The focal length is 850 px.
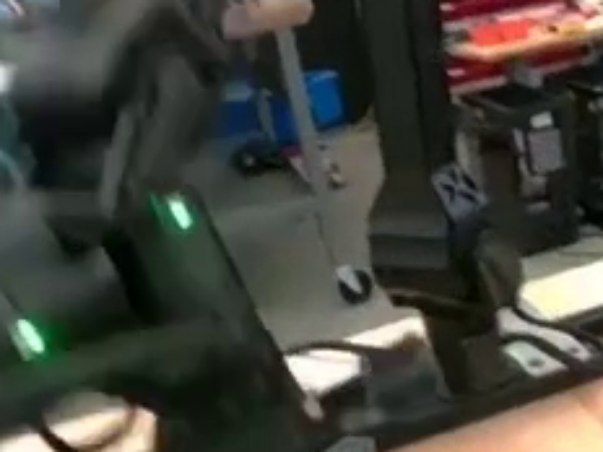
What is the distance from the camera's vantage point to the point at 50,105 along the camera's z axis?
351 millimetres

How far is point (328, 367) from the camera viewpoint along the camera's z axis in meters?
0.669

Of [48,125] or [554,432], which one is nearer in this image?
[48,125]

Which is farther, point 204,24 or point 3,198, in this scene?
point 204,24

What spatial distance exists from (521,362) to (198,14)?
351 mm

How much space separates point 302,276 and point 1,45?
1.187m

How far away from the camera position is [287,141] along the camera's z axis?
3.224 meters

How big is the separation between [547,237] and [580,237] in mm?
124

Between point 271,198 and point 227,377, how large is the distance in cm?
254.0

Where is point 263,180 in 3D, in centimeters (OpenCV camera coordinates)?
(-11.7, -15.2, 304.8)

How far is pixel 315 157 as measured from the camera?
2.692 meters

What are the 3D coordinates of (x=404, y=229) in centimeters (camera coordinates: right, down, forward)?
(6.7, 0.3, 54.6)

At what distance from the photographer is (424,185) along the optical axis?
21.17 inches

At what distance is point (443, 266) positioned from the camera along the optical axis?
535 mm

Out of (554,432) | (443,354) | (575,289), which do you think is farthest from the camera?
(575,289)

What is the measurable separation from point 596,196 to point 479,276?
2.432 metres

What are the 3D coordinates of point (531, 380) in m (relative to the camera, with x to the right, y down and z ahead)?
(0.163, 0.109, 0.576)

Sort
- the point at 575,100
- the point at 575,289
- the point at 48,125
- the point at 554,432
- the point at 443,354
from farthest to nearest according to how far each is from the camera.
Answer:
the point at 575,100 > the point at 575,289 > the point at 443,354 > the point at 554,432 > the point at 48,125

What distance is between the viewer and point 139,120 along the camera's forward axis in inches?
13.38

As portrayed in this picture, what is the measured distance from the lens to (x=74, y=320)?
325 mm

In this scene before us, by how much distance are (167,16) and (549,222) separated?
2607 millimetres

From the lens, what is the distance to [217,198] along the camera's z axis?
2.983 metres
